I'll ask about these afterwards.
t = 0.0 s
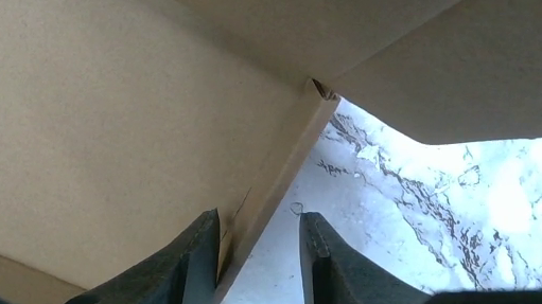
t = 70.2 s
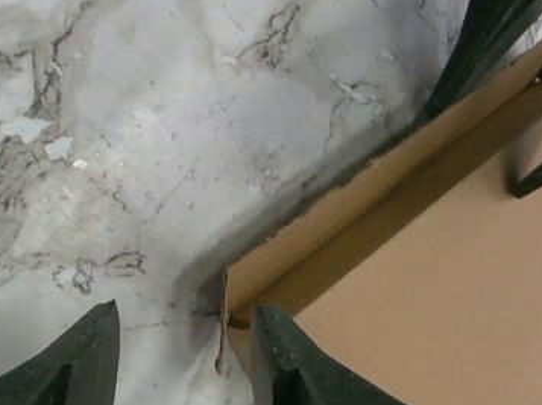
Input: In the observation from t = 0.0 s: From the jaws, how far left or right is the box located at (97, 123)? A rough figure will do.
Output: 0.06 m to the left
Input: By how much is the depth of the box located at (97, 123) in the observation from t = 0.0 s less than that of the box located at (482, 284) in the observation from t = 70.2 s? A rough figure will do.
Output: 0.06 m
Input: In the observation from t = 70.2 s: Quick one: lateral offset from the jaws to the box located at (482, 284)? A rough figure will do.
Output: 0.11 m to the right
